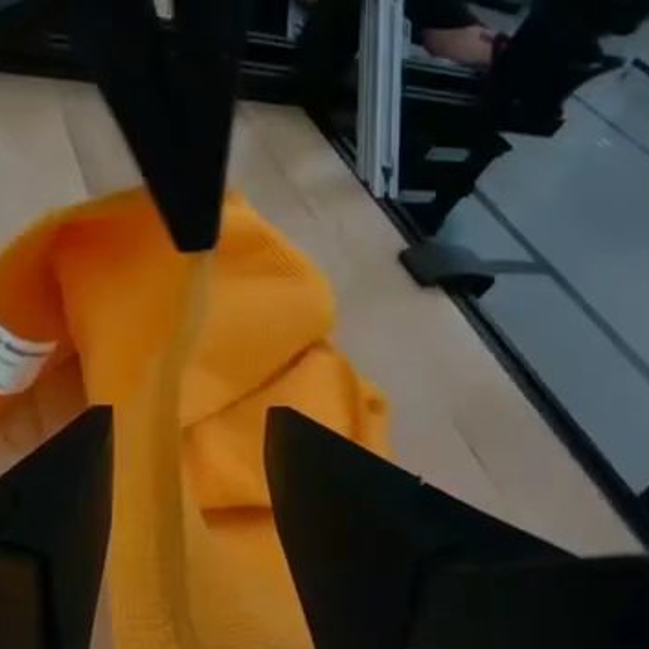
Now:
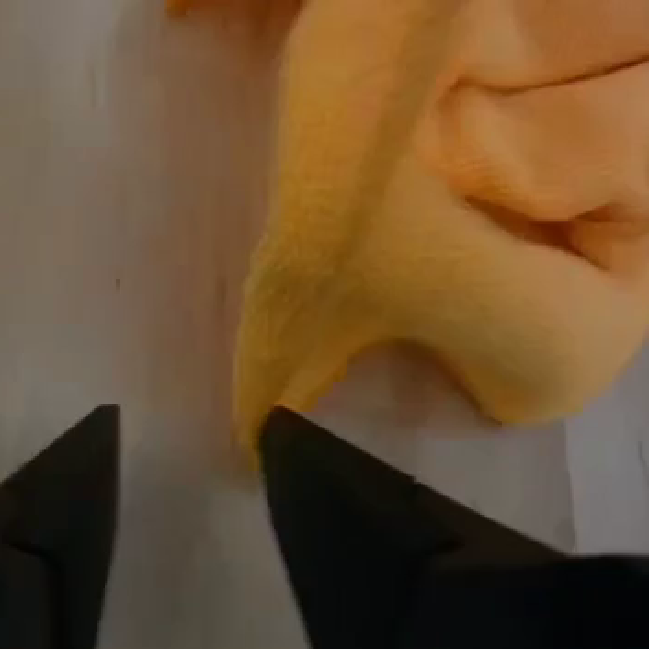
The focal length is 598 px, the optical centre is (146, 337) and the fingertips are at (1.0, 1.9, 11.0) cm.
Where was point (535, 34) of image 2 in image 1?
[222, 374]
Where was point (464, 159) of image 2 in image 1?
[207, 480]
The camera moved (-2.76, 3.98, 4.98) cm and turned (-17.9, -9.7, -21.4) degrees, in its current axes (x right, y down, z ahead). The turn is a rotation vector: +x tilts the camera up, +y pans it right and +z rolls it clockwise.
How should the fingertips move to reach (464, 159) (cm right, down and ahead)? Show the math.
Same point in image 1: (207, 480)
Lens distortion: small
Corrected for the turn = (207, 480) rotated by (17.9, 9.7, 21.4) degrees = (285, 327)
Parallax in x = 285 - 464 = -179 px
Pixels from centre = 285 - 146 = 139 px
Depth = (focal length * move right - pixels from centre * move ahead) / parallax = (598 * (-2.76) - 139 * 4.98) / (-179) = (-1650.48 - 692.22) / (-179) = -2342.7 / (-179) = 13.1 cm
Right of the camera = (x - centre x) * depth / focal length = (464 - 146) * 13.1 / 598 = 7.0 cm
Down from the camera = (y - centre y) * depth / focal length = (159 - 337) * 13.1 / 598 = -3.9 cm
Offset = (right, down, depth) - fingertips = (7.0, -3.9, 13.1) - (1.0, 1.9, 11.0) = (6.0, -5.8, 2.1) cm
Between the fingers? no
